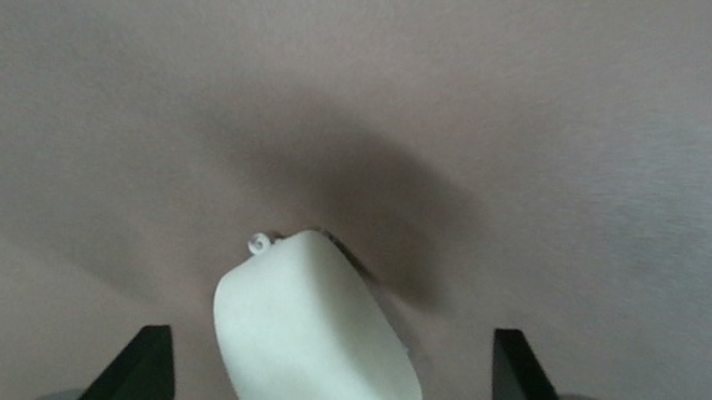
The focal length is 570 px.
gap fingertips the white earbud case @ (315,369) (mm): 21
